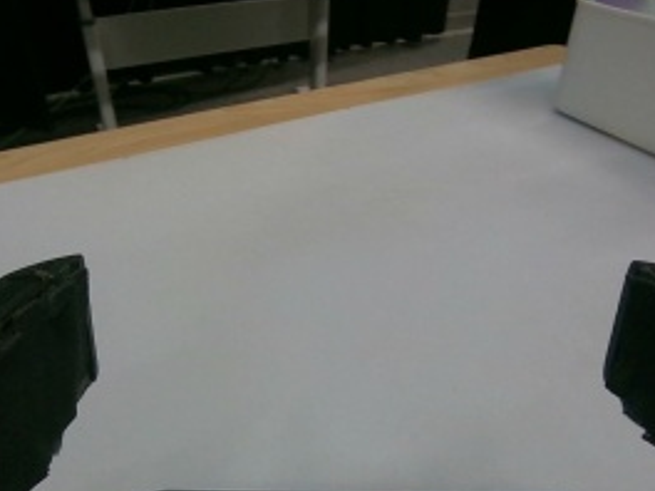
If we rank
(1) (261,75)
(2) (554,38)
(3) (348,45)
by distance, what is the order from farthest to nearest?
(3) (348,45)
(1) (261,75)
(2) (554,38)

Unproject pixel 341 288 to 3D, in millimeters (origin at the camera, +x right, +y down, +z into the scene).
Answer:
(7, 24, 294)

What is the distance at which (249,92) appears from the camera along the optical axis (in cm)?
210.2

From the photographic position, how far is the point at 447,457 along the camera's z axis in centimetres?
21.6

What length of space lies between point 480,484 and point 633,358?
14.1 cm

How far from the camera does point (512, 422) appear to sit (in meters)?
0.232

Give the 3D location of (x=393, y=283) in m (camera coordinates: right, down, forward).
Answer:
(0.036, 0.021, 0.300)

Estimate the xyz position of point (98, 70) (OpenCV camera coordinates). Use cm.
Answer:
(-67.3, -51.3, 155.5)

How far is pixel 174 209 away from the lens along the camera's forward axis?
0.347 metres

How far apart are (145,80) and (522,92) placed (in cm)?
186.0

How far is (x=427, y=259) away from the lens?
320 millimetres

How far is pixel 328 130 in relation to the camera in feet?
1.479

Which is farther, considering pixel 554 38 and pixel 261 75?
pixel 261 75

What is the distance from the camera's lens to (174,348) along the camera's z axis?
0.253 meters

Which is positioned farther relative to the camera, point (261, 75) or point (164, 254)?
point (261, 75)

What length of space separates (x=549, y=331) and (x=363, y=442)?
0.119 m

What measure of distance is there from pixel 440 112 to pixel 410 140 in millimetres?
64

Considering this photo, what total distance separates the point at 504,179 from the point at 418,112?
0.399ft

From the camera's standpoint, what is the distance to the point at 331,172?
0.396 metres

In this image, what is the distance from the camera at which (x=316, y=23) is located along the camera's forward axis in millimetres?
1829

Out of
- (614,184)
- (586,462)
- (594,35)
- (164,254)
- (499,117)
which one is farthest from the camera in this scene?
(499,117)

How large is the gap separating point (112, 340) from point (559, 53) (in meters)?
0.660

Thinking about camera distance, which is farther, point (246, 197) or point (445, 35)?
point (445, 35)
